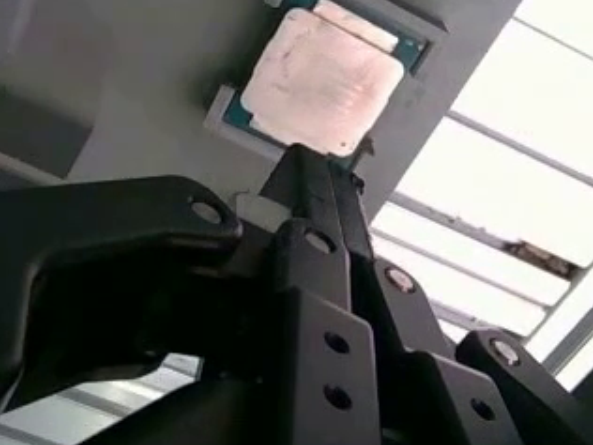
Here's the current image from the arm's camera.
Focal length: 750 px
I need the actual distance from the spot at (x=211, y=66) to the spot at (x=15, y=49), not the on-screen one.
6.6 centimetres
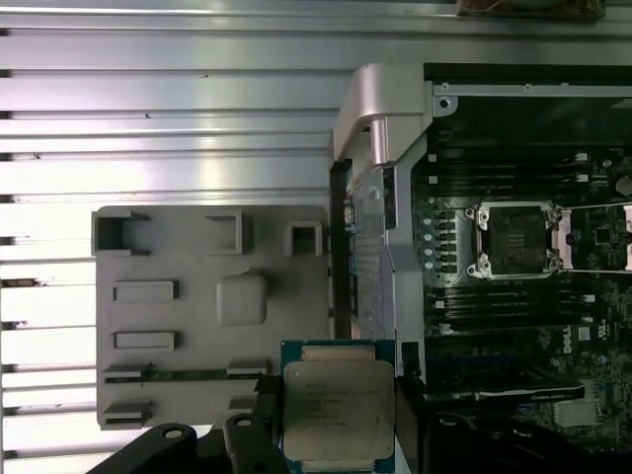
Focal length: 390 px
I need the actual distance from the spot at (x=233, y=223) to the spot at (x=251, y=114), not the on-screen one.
11.0 centimetres
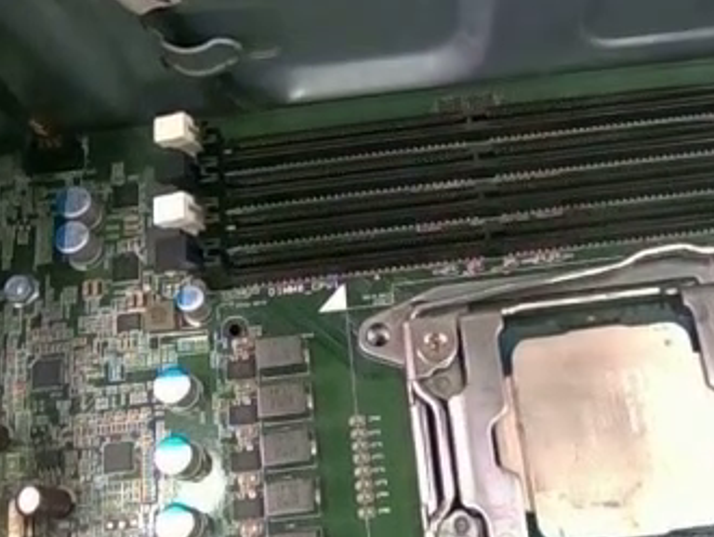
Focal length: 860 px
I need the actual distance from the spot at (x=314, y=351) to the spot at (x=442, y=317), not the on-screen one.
3.0 centimetres
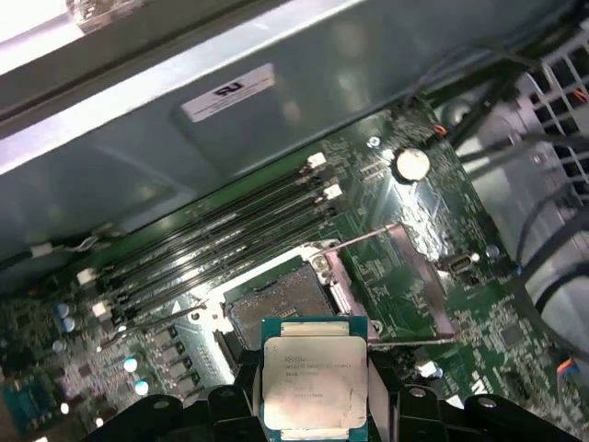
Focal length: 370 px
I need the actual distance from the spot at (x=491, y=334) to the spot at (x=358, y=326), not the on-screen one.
12.1 centimetres
